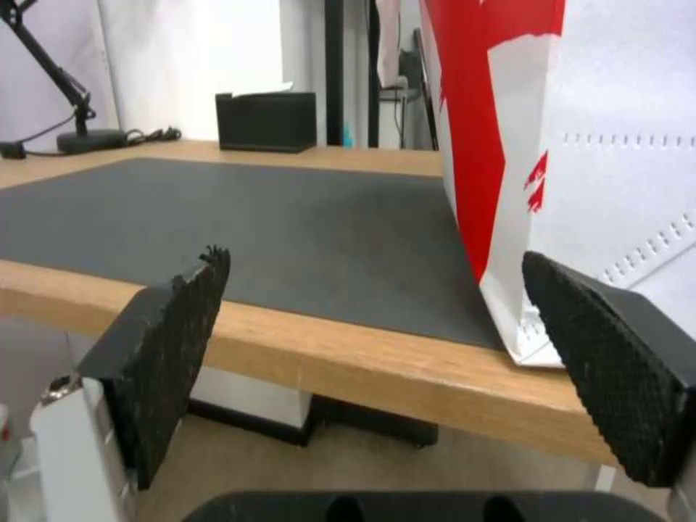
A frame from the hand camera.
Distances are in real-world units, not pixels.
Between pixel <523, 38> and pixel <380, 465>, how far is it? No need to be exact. Approximately 116 cm.
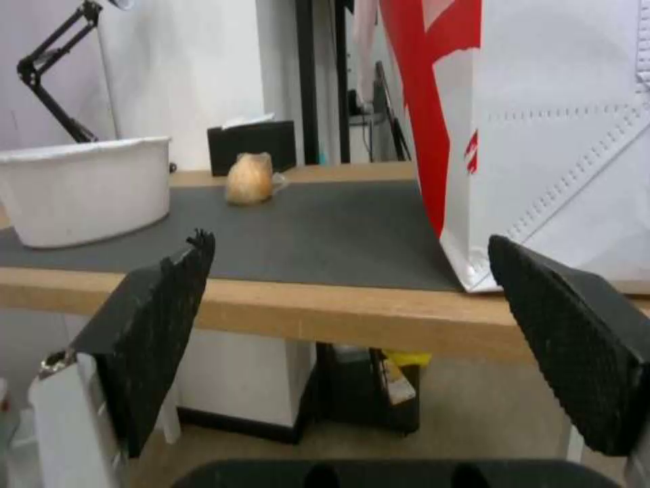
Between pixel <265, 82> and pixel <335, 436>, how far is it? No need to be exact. Approximately 97 cm.
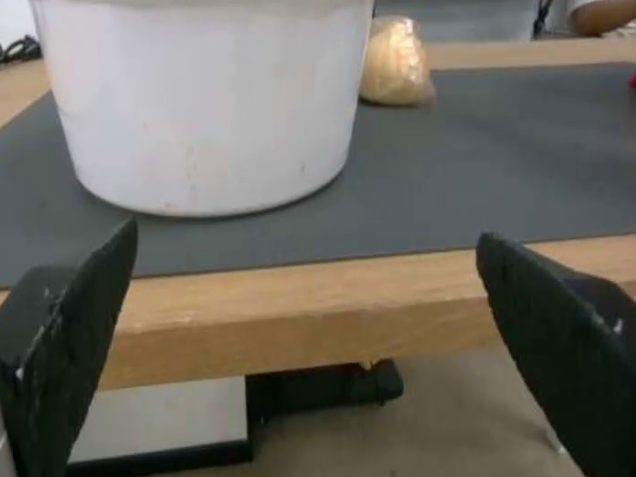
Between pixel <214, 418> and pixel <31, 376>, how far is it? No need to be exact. Approximately 107 cm.
